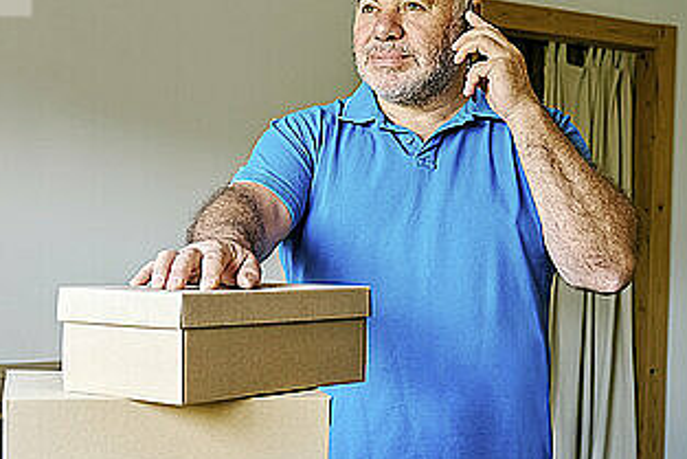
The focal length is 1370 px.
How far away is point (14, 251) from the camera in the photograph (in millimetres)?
4154

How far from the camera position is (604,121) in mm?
5526

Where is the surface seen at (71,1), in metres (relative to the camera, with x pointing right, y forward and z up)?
(-0.84, 4.26, 0.70)

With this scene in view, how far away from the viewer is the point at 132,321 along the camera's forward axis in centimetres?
128

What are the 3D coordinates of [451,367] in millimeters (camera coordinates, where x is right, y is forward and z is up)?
(142, 1801, -183)

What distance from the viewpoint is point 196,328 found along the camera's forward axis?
1.27 m

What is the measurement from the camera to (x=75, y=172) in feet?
14.0

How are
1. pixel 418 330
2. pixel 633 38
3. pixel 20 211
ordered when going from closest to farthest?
pixel 418 330 < pixel 20 211 < pixel 633 38

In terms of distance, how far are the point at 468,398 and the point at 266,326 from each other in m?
0.53

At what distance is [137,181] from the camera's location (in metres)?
4.38

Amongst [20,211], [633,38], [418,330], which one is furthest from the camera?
[633,38]

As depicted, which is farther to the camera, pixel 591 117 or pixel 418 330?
pixel 591 117

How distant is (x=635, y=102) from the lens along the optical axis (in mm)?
5575

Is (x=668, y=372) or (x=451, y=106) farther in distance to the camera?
(x=668, y=372)

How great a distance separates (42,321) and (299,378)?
292cm

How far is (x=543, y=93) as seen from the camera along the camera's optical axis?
551 centimetres

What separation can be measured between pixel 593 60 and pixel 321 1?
1354mm

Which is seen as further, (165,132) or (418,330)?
(165,132)

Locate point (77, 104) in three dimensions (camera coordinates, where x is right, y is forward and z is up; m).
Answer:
(-0.82, 4.26, 0.39)

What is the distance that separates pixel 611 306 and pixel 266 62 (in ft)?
5.82

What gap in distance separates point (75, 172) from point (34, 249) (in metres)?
0.27

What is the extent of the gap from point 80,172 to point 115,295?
3041mm

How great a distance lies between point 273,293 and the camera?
1357mm
